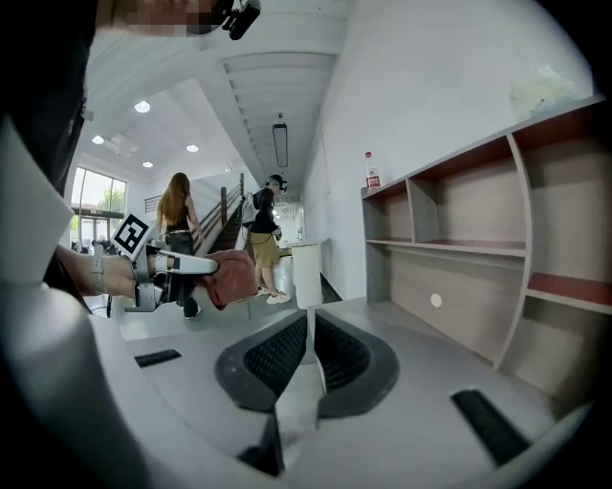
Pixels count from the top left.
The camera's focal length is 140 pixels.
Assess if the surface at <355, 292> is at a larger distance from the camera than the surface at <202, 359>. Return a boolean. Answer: True
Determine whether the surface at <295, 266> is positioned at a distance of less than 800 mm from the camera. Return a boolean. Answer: False
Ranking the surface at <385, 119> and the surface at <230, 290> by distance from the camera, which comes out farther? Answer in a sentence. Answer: The farther one is the surface at <385, 119>.
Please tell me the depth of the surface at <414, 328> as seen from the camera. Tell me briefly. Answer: Approximately 443 mm.
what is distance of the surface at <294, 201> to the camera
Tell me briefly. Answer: 4437 mm, roughly.
